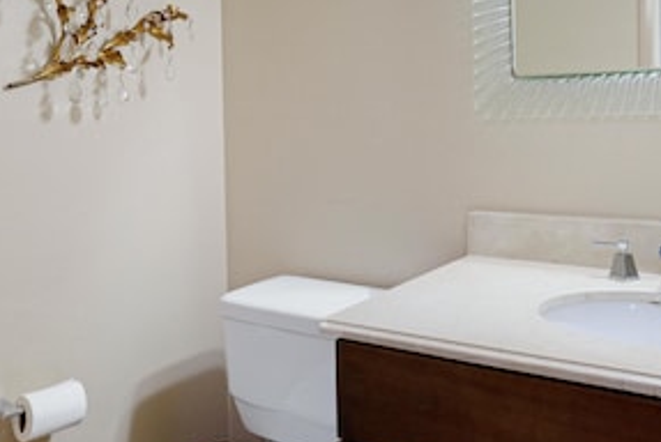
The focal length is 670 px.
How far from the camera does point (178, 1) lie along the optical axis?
2005 millimetres

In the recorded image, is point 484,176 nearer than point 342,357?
No

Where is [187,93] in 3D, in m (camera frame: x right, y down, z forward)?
(-0.42, -0.39, 2.07)

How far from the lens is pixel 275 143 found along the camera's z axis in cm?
207

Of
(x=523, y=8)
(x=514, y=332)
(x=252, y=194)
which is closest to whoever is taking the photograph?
(x=514, y=332)

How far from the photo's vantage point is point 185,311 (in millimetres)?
2162

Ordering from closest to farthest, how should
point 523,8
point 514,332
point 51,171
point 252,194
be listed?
point 514,332 < point 523,8 < point 51,171 < point 252,194

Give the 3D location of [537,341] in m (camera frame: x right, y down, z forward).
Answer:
(0.33, 0.19, 1.08)

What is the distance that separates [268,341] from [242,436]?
2.12ft

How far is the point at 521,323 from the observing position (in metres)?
1.17

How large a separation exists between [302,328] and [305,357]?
0.07 meters

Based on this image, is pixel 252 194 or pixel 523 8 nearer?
pixel 523 8

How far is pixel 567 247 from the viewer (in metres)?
1.51

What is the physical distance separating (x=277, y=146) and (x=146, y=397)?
0.78m

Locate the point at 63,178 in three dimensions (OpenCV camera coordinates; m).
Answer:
(-0.66, -0.12, 1.83)

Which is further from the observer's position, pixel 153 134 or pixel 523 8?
pixel 153 134

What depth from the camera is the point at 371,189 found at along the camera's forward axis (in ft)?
6.13

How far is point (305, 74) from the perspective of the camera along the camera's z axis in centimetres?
196

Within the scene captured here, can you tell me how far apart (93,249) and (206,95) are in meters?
0.55

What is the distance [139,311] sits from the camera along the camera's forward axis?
6.68 feet

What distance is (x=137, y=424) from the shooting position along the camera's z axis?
81.4 inches

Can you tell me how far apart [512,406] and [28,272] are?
125 cm

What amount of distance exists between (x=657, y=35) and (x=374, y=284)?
0.99m
